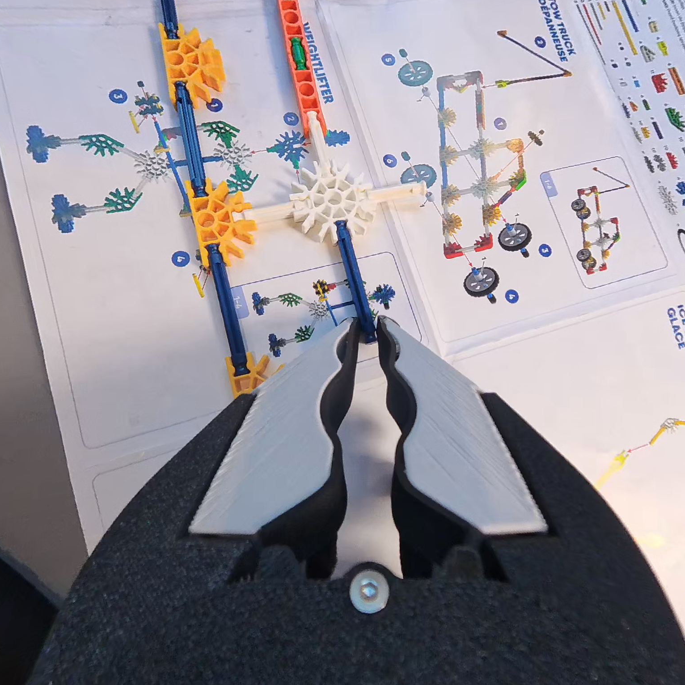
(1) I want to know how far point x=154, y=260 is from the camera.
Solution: 155 millimetres.
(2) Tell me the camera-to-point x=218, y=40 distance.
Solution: 179 millimetres.
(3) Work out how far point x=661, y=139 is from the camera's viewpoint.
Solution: 193 millimetres.
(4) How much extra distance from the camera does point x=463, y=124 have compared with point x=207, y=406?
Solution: 38 millimetres.
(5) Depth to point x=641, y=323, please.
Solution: 167 millimetres.
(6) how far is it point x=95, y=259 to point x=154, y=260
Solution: 21 millimetres.
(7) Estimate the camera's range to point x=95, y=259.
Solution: 153 millimetres.
